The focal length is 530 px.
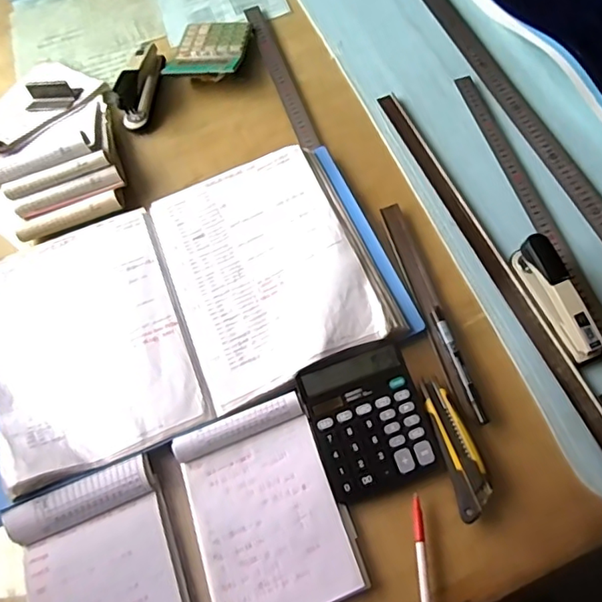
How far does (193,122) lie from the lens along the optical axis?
32.31 inches

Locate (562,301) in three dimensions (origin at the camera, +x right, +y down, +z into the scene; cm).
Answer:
(28.4, 0.1, 54.5)

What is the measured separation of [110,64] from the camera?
899 mm

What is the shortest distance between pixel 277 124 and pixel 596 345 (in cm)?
52.2

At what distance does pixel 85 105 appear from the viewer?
831 millimetres

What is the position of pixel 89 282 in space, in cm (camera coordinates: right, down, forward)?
(-25.0, -2.2, 68.1)

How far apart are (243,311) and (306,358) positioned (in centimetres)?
10.1

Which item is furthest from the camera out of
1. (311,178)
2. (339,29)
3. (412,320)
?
(339,29)

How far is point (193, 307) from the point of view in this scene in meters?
0.647

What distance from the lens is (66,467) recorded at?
1.876ft

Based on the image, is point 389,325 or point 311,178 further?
point 311,178

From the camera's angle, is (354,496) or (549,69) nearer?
(354,496)

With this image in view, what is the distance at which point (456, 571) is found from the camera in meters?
0.509

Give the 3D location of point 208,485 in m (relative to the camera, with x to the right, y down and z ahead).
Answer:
(-0.091, 0.187, 0.561)

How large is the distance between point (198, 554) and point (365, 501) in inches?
6.66

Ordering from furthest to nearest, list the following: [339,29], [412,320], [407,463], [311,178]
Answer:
[339,29], [311,178], [412,320], [407,463]

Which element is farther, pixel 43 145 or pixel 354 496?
pixel 43 145

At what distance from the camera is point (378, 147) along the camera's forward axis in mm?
744

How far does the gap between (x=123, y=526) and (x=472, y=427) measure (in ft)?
1.206

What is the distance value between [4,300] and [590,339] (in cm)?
67.5

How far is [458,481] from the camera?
1.700 ft

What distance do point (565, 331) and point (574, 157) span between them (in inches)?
11.06

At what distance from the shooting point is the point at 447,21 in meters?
0.821
